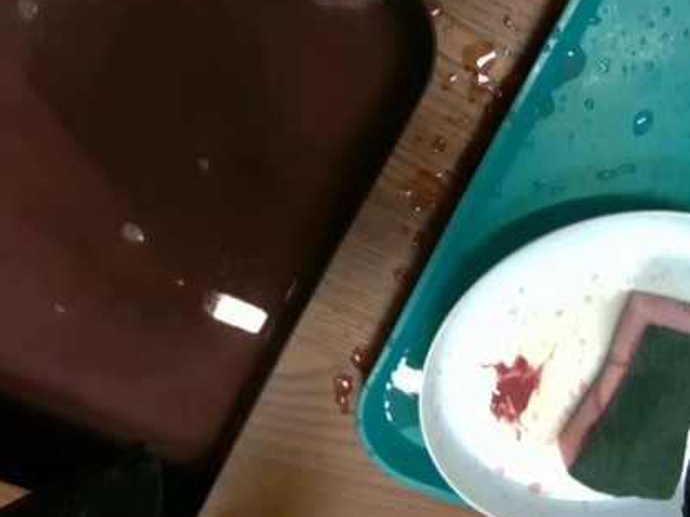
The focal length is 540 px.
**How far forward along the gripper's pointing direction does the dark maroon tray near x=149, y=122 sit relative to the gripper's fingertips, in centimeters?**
~15 centimeters

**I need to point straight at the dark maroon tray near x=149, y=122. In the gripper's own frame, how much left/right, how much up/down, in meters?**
0.11 meters to the left / 0.03 meters up

